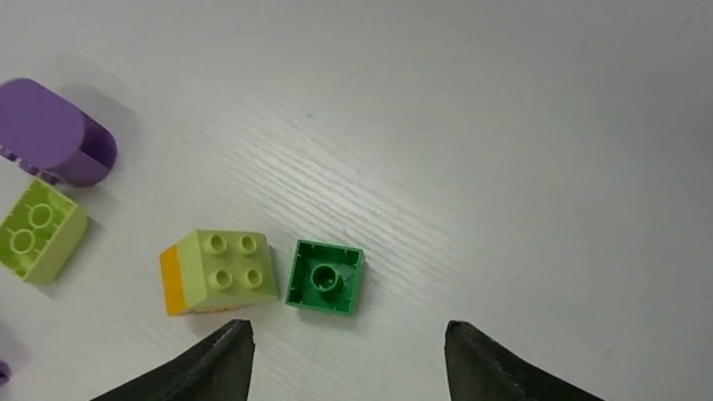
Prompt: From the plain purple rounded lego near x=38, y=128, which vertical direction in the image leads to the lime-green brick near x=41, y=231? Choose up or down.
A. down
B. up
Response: A.

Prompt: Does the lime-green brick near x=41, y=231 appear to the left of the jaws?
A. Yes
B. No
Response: A.

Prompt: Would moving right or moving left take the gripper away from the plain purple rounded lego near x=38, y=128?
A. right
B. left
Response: A.

